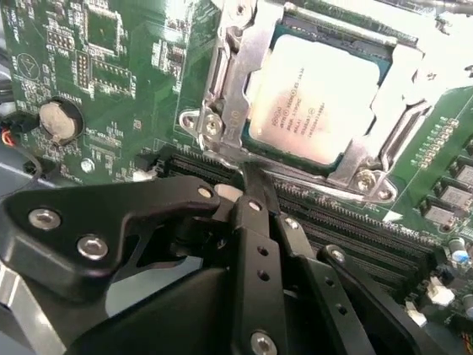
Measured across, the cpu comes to 4 cm.
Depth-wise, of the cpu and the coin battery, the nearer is the cpu.
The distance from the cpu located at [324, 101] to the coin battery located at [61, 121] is 13 cm.
